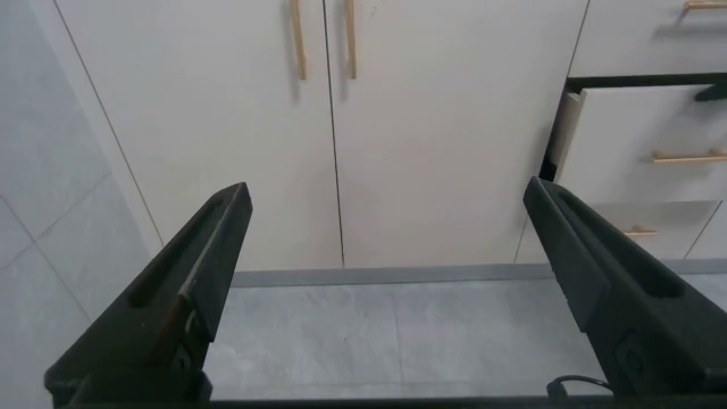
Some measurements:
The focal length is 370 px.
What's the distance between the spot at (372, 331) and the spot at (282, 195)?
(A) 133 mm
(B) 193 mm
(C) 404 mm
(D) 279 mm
C

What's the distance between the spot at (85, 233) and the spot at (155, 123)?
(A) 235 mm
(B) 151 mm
A

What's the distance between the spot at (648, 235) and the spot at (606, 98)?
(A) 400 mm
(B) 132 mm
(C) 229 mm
A

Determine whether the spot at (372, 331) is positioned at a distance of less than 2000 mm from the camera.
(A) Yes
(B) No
A

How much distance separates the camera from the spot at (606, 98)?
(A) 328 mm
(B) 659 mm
B

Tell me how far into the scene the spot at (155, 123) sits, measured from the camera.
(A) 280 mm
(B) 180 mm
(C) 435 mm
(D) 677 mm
D

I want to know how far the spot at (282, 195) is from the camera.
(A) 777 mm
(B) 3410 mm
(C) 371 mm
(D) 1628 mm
A

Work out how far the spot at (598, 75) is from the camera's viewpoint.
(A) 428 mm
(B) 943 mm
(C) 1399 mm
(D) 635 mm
D

